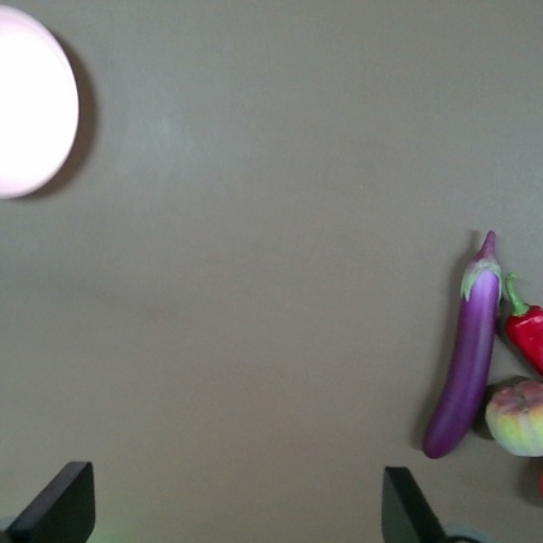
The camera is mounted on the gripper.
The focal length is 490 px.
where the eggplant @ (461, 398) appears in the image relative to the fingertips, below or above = above
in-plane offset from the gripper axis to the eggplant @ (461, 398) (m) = 0.211 right, then 0.061 down
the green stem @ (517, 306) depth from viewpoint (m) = 0.502
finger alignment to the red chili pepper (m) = 0.273 right, then 0.013 up
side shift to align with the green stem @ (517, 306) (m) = 0.264 right
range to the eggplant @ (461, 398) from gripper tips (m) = 0.409
